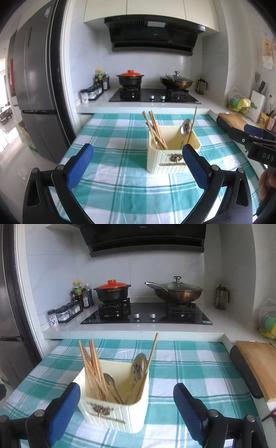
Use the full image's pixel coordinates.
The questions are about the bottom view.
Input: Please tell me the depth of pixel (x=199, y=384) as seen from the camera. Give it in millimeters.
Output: About 419 millimeters
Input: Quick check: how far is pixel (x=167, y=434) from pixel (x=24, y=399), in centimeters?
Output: About 49.1 centimeters
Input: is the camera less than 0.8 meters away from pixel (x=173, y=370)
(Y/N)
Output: Y
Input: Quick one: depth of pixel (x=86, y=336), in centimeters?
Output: About 72.1 centimeters
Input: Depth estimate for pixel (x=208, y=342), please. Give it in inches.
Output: About 25.1 inches
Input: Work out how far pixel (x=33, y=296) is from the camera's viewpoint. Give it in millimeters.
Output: About 663 millimeters
